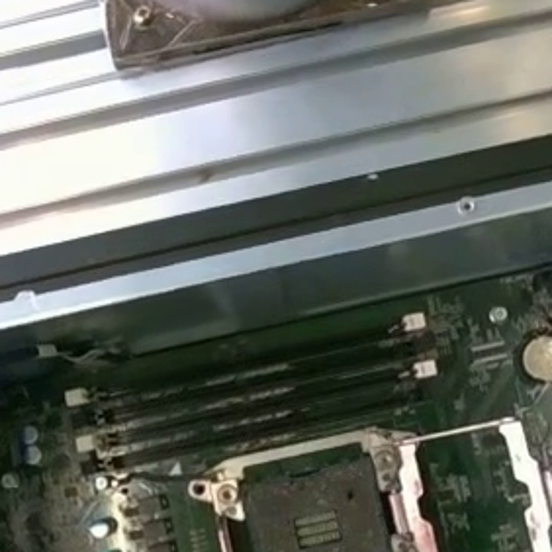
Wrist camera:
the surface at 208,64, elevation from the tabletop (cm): 0
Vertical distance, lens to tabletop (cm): 36
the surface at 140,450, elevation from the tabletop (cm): 2
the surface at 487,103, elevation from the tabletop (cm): 0
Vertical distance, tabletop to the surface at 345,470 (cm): 2
